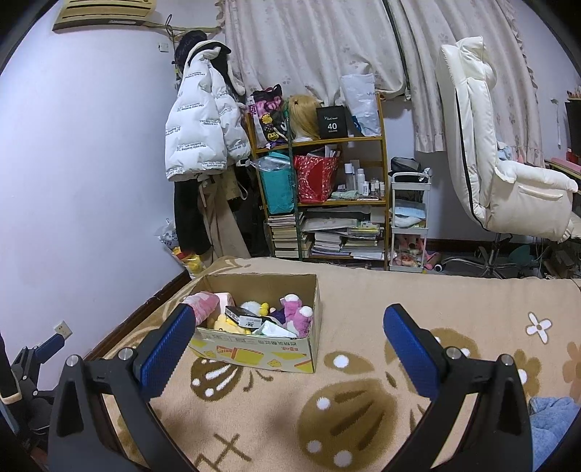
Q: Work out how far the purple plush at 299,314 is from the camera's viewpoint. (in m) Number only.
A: 0.31
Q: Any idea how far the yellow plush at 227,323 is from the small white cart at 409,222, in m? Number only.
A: 0.96
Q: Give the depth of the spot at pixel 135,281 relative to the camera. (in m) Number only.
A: 1.09
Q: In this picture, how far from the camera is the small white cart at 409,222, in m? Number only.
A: 0.99
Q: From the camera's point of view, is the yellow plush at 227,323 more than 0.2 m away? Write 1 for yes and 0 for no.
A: 1
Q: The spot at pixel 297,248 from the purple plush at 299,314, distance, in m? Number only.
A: 0.97
